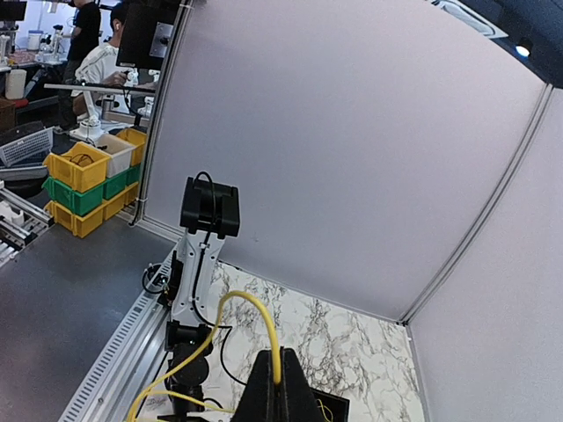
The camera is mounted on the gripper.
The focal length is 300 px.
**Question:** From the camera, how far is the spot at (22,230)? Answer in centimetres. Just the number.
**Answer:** 65.5

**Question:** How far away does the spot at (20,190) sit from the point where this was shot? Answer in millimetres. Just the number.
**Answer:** 1143

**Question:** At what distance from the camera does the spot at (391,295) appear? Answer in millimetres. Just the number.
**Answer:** 995

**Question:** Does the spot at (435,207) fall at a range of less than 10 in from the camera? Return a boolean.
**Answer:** false

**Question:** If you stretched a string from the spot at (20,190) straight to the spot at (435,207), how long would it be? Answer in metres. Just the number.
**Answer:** 1.776

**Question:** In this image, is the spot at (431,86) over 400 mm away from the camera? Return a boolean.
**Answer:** true

